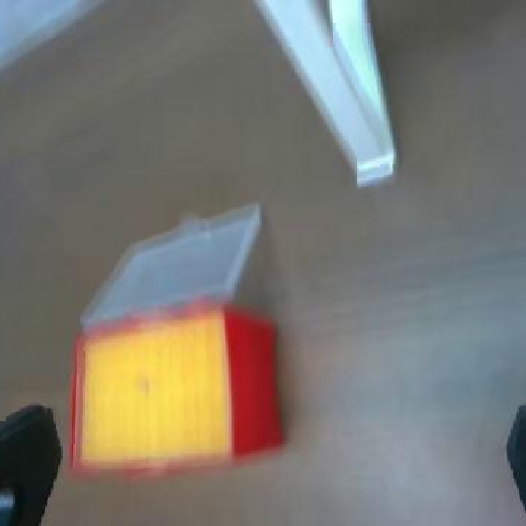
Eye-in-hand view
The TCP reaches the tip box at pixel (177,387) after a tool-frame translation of 6.4 cm to the left, 11.9 cm down and 13.6 cm forward.
